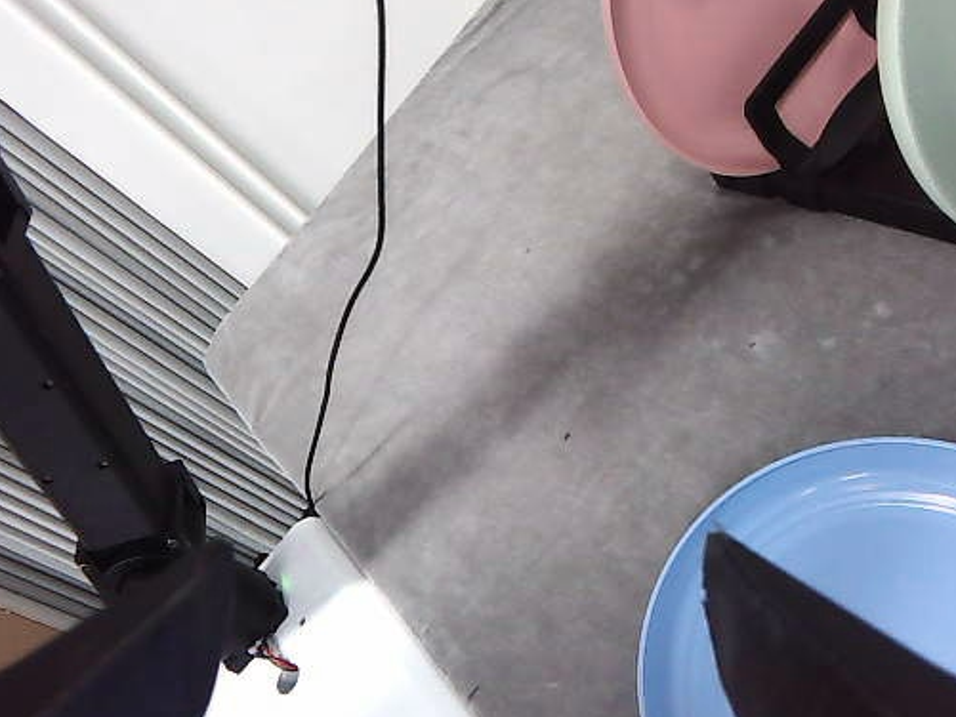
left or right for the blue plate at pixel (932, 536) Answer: right
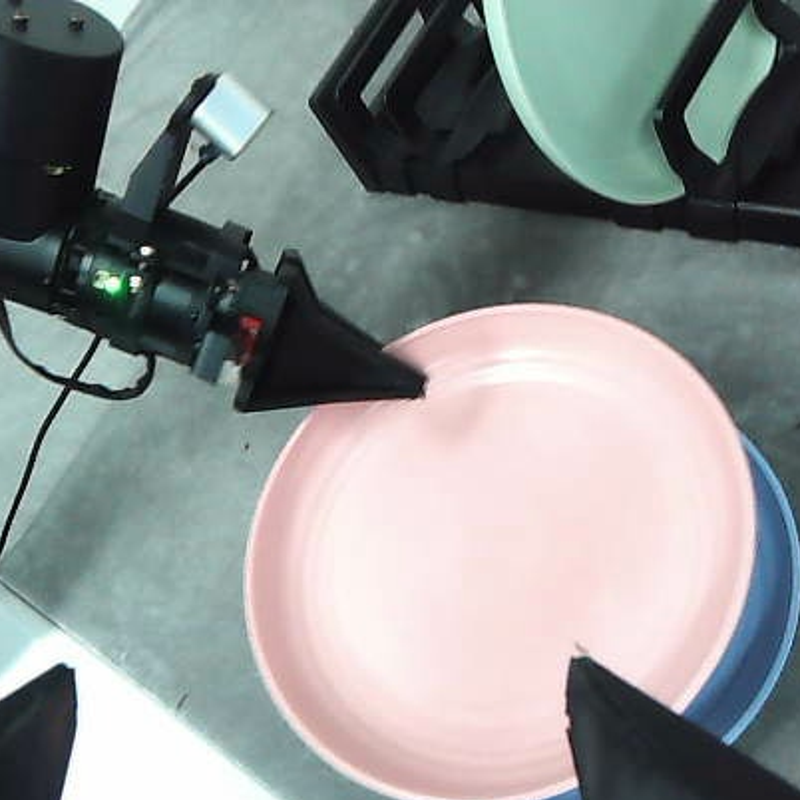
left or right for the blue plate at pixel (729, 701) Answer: right
